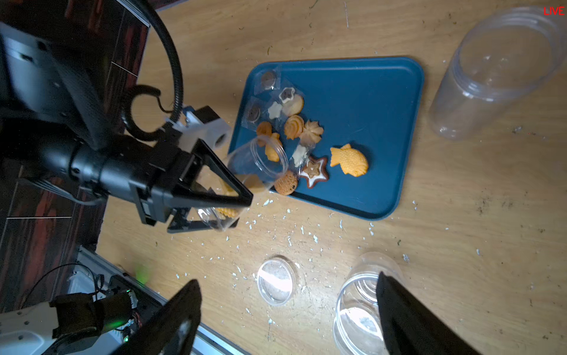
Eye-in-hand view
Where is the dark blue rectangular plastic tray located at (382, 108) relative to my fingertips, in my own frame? Right by 14 centimeters, up by 4 centimeters, forward by 24 centimeters
